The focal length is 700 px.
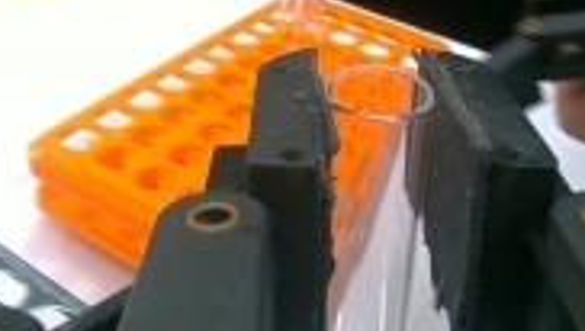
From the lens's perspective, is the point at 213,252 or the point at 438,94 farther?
the point at 438,94

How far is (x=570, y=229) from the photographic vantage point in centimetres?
7.2

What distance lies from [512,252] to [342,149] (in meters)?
0.025

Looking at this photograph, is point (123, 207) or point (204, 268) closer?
point (204, 268)

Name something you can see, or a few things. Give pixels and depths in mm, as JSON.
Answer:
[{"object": "tube", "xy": [374, 245], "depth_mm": 99}]

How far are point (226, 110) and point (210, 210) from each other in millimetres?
277

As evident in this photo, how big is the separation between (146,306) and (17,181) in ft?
1.070

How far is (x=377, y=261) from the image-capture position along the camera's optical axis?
100 millimetres

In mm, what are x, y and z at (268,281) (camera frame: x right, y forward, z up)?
(-2, 66, -11)

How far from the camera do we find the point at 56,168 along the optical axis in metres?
0.303

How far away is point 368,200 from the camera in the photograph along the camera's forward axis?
0.097 meters

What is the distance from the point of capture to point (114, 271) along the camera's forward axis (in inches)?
12.64

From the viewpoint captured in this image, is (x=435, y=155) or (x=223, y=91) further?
(x=223, y=91)

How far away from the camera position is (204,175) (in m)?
0.309

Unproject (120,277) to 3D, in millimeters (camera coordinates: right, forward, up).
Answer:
(-77, 318, -49)

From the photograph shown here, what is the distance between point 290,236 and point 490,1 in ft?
3.739

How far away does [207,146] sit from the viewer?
32.5 centimetres

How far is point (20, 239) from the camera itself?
1.084 feet
